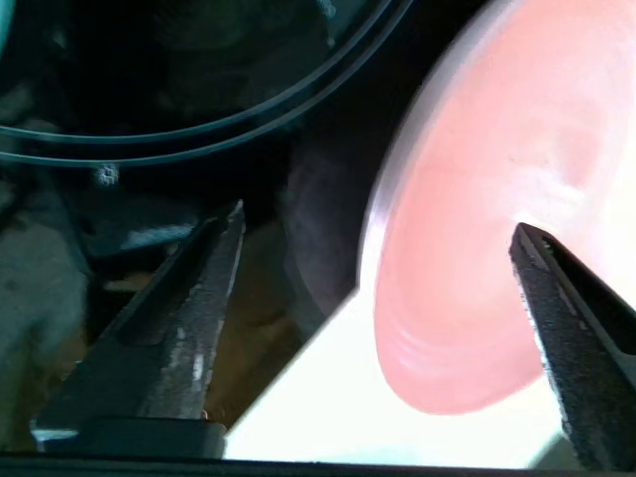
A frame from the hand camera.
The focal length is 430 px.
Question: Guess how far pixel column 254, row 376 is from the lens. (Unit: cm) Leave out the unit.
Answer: 17.7

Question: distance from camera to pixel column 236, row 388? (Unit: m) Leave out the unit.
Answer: 0.174

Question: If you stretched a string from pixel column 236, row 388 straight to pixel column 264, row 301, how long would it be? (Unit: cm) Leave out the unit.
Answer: 4.0

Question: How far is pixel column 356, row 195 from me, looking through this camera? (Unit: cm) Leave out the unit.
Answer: 15.5

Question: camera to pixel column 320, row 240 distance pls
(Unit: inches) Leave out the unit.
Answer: 6.3

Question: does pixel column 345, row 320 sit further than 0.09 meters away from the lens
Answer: yes

